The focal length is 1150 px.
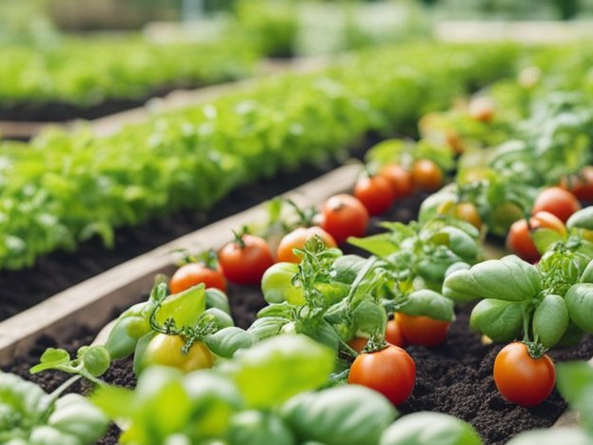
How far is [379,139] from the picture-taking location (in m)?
6.99

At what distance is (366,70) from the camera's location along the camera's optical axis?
305 inches

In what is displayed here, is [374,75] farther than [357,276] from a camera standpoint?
Yes

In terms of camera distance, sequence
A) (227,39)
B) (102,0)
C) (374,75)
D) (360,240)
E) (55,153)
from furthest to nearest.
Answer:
(102,0), (227,39), (374,75), (55,153), (360,240)

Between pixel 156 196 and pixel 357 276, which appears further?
pixel 156 196

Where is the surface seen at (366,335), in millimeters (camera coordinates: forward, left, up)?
(2872, -177, -284)

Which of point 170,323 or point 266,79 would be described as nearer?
point 170,323

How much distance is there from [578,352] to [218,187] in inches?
85.0

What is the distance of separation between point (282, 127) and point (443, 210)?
1649 mm

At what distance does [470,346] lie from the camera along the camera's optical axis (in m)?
3.33

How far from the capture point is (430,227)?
3.29 m

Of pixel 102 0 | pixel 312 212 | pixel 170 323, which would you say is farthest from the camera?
pixel 102 0

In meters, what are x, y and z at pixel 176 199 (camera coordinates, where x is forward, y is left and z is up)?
(4.85, 0.51, 0.10)

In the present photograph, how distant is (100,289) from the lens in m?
3.86

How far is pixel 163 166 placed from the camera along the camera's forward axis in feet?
15.3

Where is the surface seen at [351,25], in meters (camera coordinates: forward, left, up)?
(13.32, -0.64, 2.27)

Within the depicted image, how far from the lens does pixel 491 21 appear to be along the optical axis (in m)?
23.2

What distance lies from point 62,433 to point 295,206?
1.64 meters

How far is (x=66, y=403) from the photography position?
2.25 metres

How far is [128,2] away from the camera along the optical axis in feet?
85.3

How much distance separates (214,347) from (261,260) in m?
1.04

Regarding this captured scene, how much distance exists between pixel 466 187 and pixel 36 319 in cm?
151

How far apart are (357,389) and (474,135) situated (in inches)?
157
